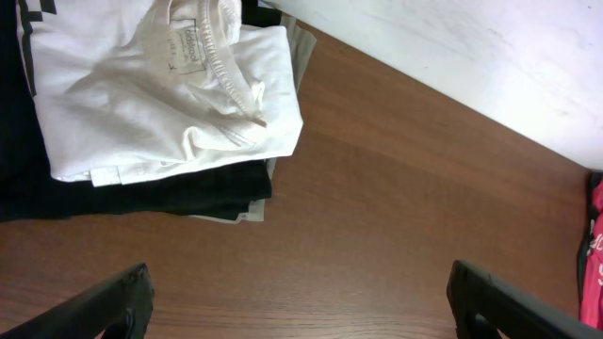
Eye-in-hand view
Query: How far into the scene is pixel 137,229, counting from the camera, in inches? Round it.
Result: 13 inches
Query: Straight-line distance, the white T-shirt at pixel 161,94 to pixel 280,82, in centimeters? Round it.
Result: 13 centimeters
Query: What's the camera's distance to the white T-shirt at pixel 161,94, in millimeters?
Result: 256 millimeters
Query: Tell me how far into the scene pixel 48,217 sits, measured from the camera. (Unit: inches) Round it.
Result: 11 inches
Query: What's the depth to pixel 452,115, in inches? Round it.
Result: 22 inches
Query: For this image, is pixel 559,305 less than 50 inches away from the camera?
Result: yes
